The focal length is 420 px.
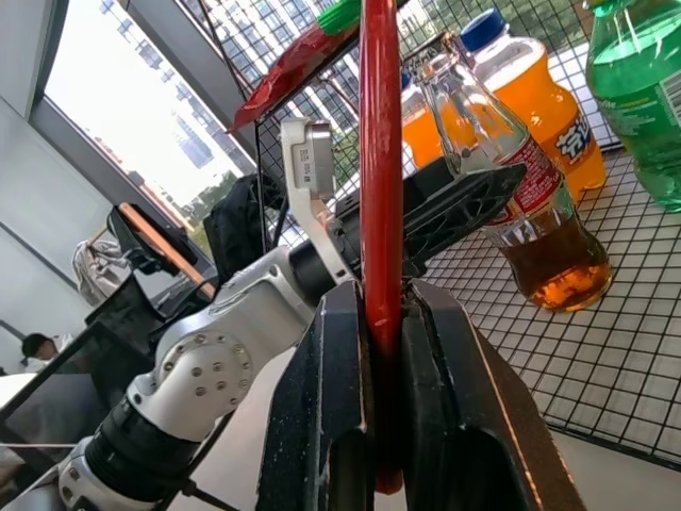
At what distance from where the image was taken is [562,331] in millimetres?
254

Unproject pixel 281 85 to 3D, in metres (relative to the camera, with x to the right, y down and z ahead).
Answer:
(-0.032, -0.100, 0.247)

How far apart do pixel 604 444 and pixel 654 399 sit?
0.031 meters

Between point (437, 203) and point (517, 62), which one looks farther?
point (517, 62)

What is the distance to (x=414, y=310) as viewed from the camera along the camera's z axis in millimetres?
78

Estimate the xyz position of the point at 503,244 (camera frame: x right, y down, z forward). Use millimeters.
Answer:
(99, -6, 248)

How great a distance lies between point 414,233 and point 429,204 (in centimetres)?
1.6

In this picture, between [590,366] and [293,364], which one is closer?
[293,364]

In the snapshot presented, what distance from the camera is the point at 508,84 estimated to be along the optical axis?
0.290m

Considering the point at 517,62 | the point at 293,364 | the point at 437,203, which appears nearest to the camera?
the point at 293,364

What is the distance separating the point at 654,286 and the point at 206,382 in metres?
0.257

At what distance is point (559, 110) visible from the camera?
290 mm

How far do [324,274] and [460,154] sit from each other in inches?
3.83

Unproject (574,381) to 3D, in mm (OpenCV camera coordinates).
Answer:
(128, 69, 224)

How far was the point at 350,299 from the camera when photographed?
80mm

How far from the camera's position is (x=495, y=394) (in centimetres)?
6.1

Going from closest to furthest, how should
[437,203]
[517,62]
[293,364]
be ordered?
[293,364] < [437,203] < [517,62]

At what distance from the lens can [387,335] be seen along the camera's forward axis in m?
0.074

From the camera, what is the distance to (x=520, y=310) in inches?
11.32

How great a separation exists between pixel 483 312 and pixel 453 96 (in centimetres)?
16.0

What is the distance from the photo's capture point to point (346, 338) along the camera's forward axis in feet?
0.227

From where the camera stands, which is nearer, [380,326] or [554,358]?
[380,326]

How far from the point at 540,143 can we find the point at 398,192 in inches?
10.65
